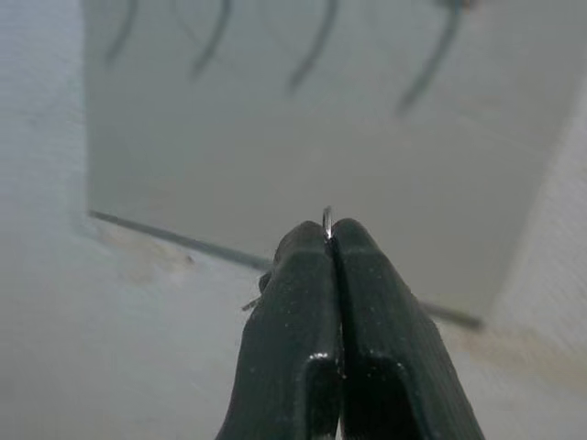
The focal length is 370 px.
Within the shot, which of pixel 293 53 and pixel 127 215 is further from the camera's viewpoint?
pixel 127 215

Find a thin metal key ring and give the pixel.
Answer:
[326,217]

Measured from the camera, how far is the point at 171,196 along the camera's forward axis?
26.3 centimetres

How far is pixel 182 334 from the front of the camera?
0.982ft

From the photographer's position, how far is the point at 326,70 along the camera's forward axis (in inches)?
8.00

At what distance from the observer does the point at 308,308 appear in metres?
0.062

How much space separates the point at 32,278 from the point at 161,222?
0.547 feet

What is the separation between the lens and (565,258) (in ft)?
0.642

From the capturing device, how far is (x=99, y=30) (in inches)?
9.67

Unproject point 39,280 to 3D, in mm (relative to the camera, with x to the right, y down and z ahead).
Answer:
(-230, 61, 339)

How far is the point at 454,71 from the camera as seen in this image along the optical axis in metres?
0.185

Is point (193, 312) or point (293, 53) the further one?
point (193, 312)

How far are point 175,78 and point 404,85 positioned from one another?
0.458 ft

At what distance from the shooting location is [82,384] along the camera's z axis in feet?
1.185

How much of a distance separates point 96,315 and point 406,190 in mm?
284

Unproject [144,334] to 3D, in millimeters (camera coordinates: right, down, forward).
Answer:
(-125, 101, 313)

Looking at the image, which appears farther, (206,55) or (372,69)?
(206,55)

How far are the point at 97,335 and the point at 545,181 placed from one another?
35.9cm
